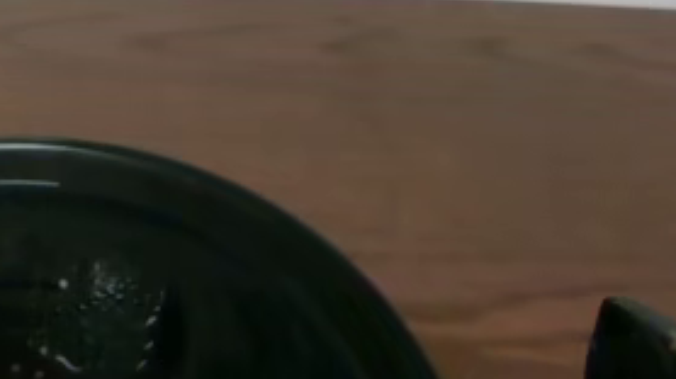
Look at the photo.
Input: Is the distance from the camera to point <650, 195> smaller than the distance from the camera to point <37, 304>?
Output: No.
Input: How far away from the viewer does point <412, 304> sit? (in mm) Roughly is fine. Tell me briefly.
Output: Point <412, 304> has a depth from the camera of 351 millimetres.
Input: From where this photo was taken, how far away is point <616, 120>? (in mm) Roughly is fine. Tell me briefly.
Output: Point <616, 120> has a depth from the camera of 487 millimetres.
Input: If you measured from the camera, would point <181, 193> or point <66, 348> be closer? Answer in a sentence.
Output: In this photo, of point <181, 193> and point <66, 348>, the one closer to the camera is point <66, 348>.
